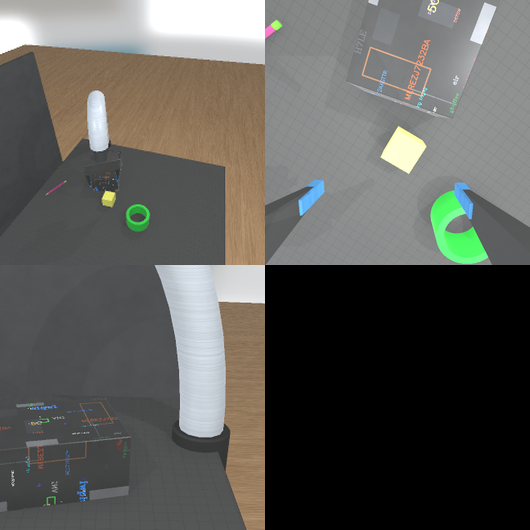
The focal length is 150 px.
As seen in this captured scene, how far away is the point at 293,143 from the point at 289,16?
20.0 centimetres

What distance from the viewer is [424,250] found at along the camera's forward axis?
290mm

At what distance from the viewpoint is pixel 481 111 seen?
0.250m

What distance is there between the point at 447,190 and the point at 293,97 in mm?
309

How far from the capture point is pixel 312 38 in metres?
0.245

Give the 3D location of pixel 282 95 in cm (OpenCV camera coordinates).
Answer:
(-18.9, -6.0, 25.9)

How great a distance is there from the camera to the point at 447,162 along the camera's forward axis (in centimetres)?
26.4

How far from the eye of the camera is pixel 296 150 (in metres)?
0.271

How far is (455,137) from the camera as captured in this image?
0.258 meters

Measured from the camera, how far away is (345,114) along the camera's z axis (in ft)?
0.850

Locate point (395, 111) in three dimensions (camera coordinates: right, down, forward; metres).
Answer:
(-0.002, -0.035, 0.255)

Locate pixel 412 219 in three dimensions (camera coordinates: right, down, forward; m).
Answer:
(0.030, 0.162, 0.282)

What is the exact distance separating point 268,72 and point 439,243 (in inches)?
15.12

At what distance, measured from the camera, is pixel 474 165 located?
0.864 ft

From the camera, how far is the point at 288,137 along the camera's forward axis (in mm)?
268
